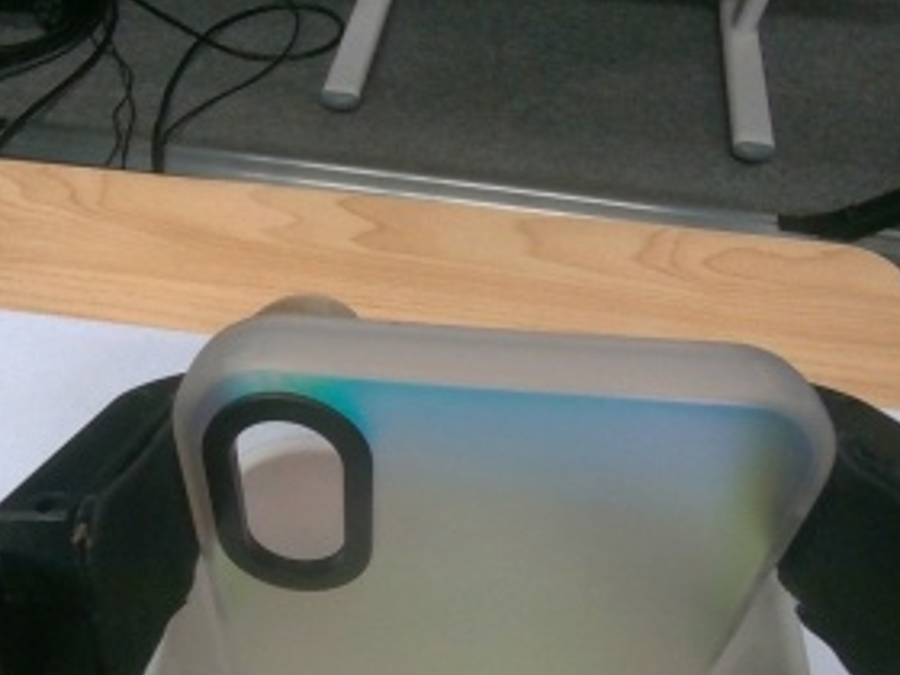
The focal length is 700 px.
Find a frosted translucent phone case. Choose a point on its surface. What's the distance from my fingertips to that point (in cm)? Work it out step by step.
Where the fingertips would meet: pixel (462, 418), depth ~ 11.2 cm
Frosted translucent phone case: pixel (586, 474), depth ~ 7.4 cm
Ahead = object depth - fingertip depth = 7.4 - 11.2 = -3.8 cm
Right of the fingertips ~ 1.0 cm
Down from the fingertips ~ 0.4 cm
Distance = sqrt(ahead**2 + right**2 + down**2) = sqrt((-3.8)**2 + 1.0**2 + 0.4**2) = 3.9 cm
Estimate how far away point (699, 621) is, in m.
0.084
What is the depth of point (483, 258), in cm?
29.6
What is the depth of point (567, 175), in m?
1.219
